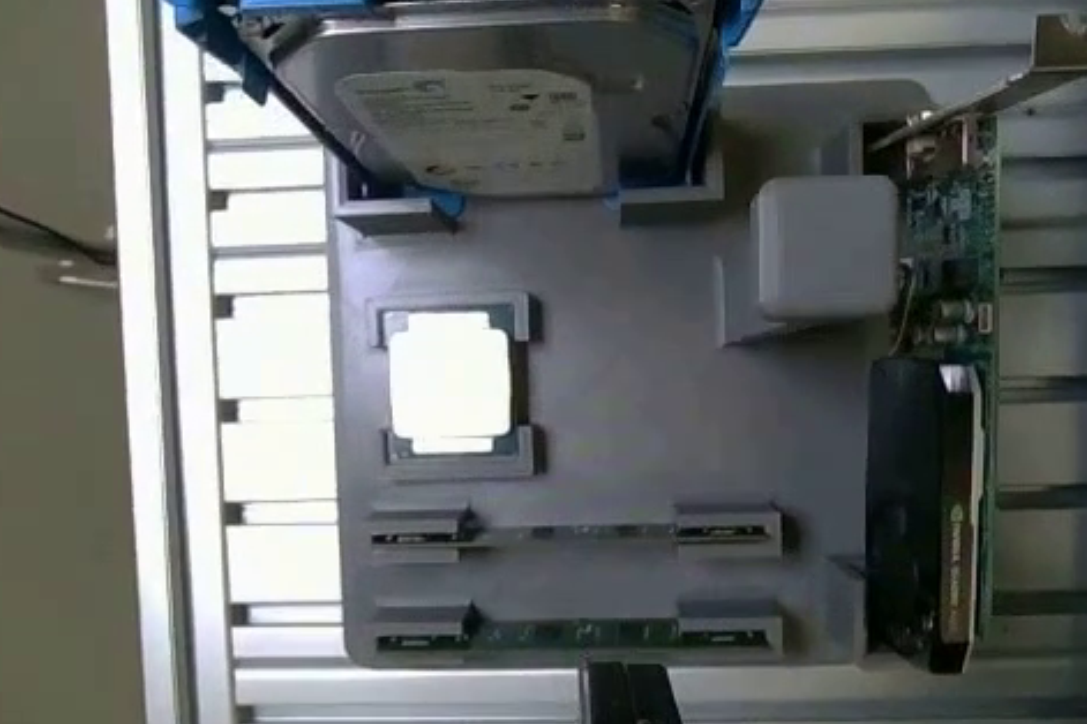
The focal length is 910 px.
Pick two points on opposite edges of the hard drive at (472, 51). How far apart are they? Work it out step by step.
Actual size: about 11.1 cm
Opposite edges: (224, 59), (736, 43)
Size in the image = sqrt((736 - 224)^2 + (59 - 43)^2) = 512 px
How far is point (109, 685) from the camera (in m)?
1.329
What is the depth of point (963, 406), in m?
0.249
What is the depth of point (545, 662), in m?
0.346
